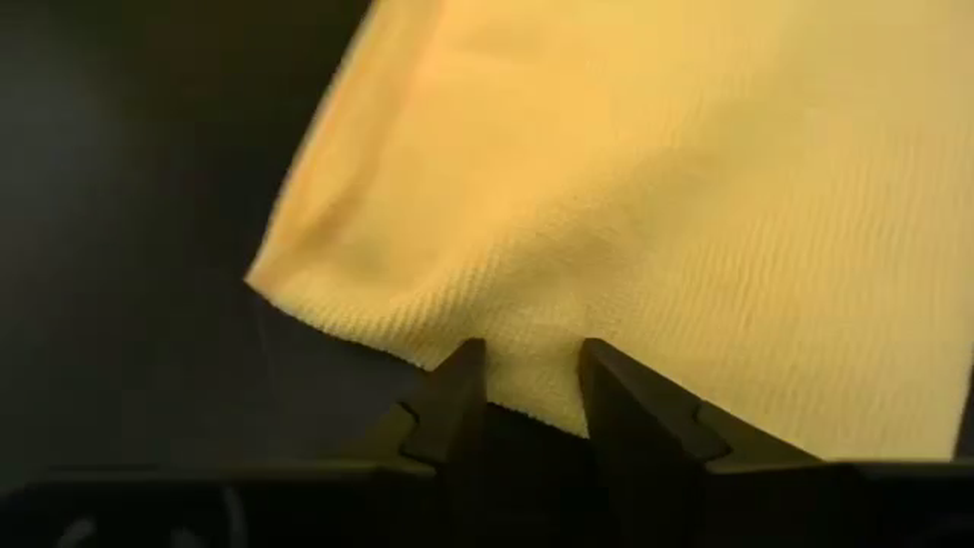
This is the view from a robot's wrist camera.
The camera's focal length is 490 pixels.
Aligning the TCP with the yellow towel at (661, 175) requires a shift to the right.
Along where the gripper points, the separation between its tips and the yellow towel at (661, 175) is 2.7 cm.
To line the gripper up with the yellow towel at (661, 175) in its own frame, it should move 3.2 cm right and 3.8 cm up.
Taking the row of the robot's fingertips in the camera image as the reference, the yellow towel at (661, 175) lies above it.
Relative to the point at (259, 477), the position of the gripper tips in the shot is higher.
